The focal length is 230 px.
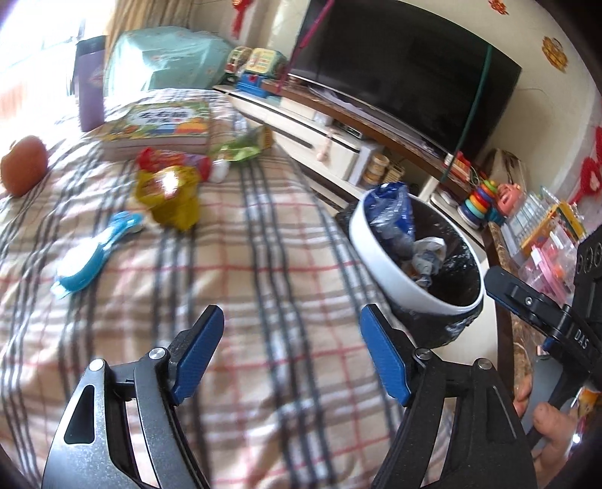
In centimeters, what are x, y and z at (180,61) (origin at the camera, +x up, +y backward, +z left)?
(126.7, -107.2, 74.8)

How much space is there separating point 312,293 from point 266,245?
0.058m

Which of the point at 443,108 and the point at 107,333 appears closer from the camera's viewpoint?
the point at 107,333

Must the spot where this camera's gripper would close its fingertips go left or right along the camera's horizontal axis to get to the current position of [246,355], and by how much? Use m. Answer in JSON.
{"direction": "left", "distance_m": 0.028}

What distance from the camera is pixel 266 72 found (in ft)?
3.839

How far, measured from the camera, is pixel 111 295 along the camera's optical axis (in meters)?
0.128

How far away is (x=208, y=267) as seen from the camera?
6.80 inches

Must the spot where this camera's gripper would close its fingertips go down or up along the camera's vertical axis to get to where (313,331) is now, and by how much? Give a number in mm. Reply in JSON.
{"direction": "down", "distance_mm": 27}

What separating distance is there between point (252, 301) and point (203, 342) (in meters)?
0.081

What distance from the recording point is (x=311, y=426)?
0.386ft

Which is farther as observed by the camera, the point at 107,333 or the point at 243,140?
the point at 243,140

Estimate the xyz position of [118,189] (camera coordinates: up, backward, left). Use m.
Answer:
(0.064, -0.201, 0.190)

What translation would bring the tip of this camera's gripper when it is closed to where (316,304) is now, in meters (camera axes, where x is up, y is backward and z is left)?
(-0.011, -0.053, -0.022)

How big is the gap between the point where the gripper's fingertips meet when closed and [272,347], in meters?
0.040

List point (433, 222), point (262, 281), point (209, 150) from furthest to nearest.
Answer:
1. point (433, 222)
2. point (209, 150)
3. point (262, 281)

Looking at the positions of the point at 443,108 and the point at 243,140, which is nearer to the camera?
the point at 243,140

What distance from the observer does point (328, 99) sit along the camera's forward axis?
108.3 centimetres

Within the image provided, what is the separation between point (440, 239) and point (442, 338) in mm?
132

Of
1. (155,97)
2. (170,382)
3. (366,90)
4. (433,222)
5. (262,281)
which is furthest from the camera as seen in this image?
(366,90)

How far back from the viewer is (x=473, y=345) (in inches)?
17.89

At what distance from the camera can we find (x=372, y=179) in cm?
110.8

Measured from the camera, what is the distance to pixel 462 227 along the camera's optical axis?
0.872 metres

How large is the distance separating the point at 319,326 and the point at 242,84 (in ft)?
5.403

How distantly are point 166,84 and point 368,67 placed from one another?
1.256 metres

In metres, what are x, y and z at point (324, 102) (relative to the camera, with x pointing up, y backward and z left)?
(0.750, -1.031, -0.184)

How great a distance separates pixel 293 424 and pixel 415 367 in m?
0.095

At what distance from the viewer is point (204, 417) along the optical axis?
10.5 centimetres
